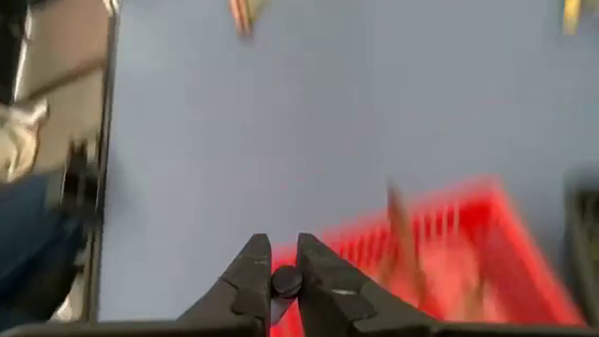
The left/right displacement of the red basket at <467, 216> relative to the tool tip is 125 millimeters to the right.
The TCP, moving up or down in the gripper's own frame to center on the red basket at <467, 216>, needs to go 34 millimeters down.
